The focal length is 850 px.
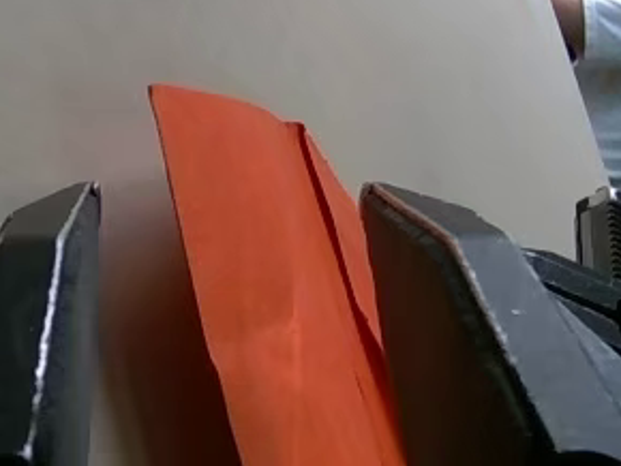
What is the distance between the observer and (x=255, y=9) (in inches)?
7.60

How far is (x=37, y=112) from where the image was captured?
0.114m

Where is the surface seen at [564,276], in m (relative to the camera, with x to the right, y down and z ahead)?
(0.057, 0.010, 0.208)

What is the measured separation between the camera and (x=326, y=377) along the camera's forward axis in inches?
5.14

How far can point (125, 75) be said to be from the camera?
0.138m

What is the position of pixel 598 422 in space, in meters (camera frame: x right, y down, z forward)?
(0.021, 0.014, 0.067)

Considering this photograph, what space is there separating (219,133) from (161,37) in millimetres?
36

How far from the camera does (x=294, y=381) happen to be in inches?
4.89

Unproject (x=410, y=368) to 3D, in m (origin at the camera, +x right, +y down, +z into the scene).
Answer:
(0.010, 0.013, 0.089)

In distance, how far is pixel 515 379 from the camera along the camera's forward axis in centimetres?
6.9

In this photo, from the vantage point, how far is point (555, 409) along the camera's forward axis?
67 mm

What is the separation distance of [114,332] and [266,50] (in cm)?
9.8

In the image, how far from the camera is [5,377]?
0.063 m

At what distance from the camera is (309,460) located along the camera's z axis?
121 millimetres

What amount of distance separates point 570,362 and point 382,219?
30mm
